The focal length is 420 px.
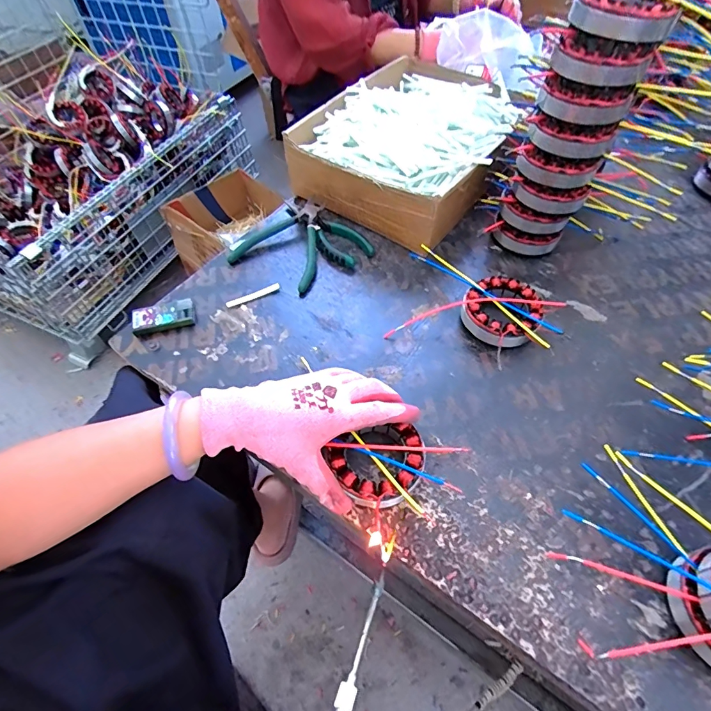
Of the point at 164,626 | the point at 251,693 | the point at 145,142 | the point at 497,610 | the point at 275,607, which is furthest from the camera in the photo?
the point at 145,142

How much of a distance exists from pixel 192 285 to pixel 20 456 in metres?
0.272

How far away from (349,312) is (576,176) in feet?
0.962

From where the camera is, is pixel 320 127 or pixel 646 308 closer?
pixel 646 308

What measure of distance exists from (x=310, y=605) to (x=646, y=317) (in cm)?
76.0

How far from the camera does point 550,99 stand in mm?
425

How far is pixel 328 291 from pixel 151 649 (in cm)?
38.9

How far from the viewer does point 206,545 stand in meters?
0.371

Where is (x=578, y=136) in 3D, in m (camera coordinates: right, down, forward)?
(0.228, -0.223, 0.423)

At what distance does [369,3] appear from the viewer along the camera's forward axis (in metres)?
0.808

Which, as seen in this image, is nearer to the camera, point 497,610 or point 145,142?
point 497,610

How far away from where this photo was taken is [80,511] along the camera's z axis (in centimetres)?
30.6

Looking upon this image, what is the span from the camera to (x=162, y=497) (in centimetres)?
33.2

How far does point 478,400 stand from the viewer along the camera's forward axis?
429mm

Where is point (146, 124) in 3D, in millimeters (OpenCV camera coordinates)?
(-589, -650, 1168)

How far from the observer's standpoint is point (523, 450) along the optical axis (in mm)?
398

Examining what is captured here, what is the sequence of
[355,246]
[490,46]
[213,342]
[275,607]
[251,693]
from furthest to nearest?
[275,607]
[251,693]
[490,46]
[355,246]
[213,342]

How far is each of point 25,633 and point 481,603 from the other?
0.346 m

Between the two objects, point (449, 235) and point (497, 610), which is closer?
point (497, 610)

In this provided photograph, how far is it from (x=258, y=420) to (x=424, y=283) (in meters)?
0.296

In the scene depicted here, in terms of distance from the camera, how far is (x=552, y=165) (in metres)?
0.457

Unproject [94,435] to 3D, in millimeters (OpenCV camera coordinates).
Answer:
(-197, 60, 314)

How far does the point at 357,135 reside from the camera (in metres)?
0.547
